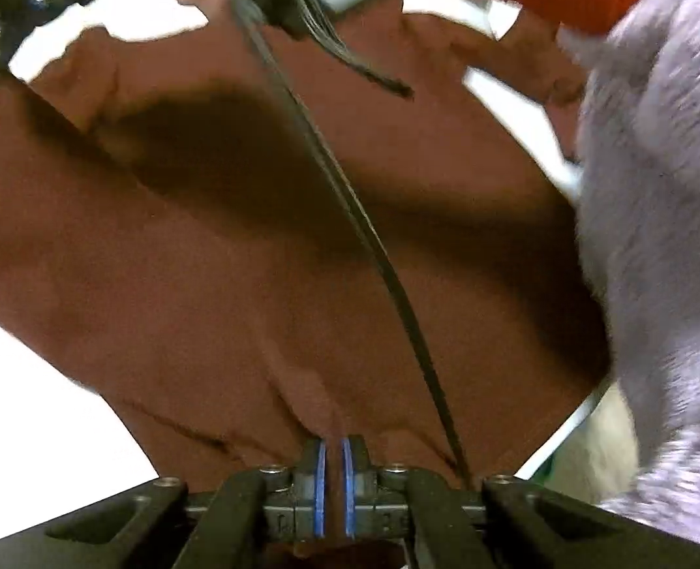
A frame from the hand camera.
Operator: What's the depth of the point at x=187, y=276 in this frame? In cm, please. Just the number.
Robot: 23.9
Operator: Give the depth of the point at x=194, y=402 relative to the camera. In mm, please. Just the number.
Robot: 213
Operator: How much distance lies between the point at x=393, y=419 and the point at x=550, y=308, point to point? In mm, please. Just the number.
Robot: 128
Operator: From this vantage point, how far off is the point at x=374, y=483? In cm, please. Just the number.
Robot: 10.3
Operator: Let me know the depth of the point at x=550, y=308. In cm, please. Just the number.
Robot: 28.4
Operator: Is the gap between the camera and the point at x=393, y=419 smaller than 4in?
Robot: Nope
